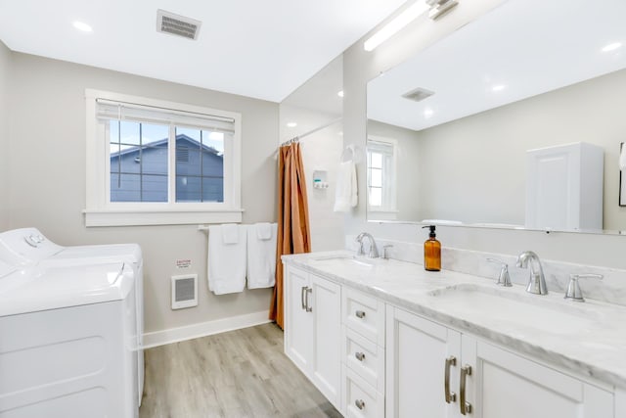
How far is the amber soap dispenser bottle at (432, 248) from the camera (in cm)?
145.7
